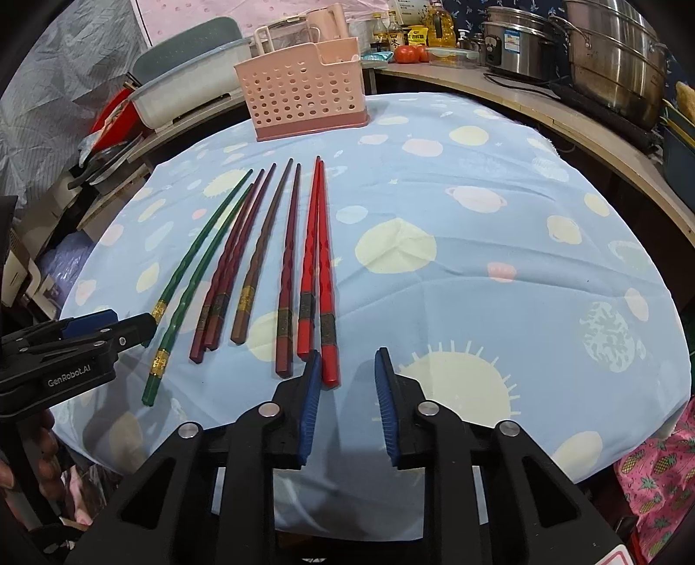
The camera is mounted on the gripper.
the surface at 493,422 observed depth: 10.2cm.
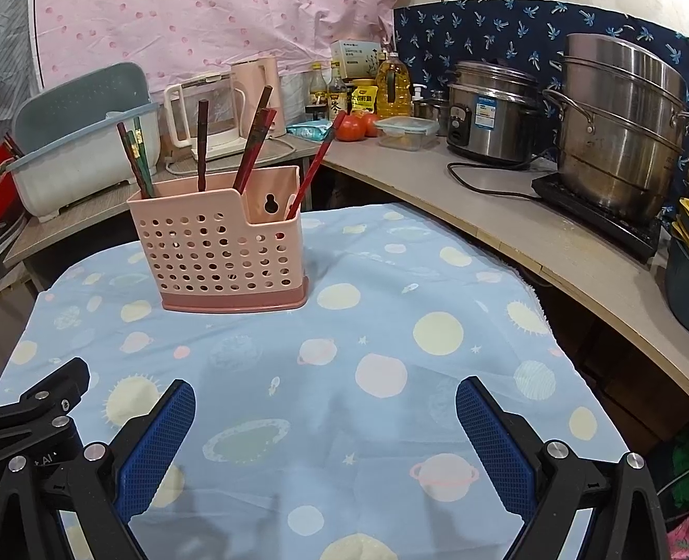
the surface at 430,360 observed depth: 29.6cm.
